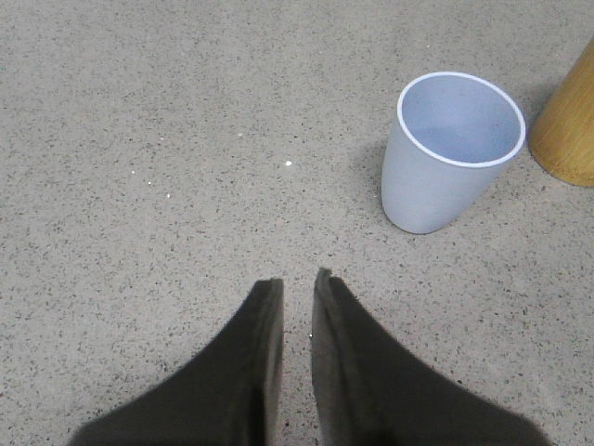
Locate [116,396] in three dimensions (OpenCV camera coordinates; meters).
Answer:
(-0.111, 0.119, 0.281)

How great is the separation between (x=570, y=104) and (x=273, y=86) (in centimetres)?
24.8

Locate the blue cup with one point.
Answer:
[451,153]

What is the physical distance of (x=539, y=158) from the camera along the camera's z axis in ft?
1.287

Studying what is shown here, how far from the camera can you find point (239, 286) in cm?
32.4

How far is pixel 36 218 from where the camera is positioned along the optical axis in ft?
1.132

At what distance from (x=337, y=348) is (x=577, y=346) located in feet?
0.985

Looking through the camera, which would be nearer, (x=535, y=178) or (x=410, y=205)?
(x=410, y=205)

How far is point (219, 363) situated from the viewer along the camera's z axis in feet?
0.253

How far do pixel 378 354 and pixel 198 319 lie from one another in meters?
0.249

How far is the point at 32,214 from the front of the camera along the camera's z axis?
347mm

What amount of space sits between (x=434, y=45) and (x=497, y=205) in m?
0.200

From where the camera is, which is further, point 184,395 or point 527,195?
point 527,195

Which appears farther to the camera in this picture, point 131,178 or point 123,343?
point 131,178

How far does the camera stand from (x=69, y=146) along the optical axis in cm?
38.3

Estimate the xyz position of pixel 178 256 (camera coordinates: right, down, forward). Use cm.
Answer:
(-8.7, 4.0, 33.4)

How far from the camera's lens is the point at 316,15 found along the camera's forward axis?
498mm

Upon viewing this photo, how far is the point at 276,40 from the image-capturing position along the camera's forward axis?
0.472 meters
